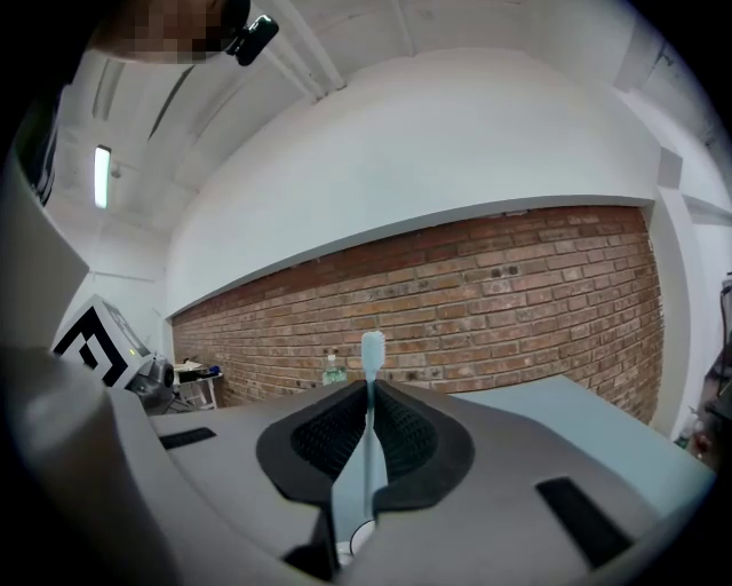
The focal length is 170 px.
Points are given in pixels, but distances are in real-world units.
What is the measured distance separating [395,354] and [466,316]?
0.326 meters

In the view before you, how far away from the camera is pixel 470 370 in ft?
1.938

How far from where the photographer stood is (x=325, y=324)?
842 mm

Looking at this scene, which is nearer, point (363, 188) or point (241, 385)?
point (363, 188)

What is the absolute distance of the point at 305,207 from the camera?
2.538 feet

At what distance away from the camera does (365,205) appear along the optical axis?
656mm

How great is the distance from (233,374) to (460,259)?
69.06 inches

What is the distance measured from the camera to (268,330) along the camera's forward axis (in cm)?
99.9

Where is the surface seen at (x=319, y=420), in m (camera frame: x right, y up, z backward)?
(-0.021, -0.055, -0.064)

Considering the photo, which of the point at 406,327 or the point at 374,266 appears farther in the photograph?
the point at 374,266

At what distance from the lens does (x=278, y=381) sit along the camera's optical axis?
94.2 centimetres

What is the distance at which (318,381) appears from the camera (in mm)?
834

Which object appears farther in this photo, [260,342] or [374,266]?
[260,342]

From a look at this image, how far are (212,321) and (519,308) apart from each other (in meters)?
2.249

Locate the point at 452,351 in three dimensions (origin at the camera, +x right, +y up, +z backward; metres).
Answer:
(0.330, -0.224, -0.624)

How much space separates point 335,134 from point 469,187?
2.619 ft

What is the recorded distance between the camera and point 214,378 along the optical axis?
116.5cm
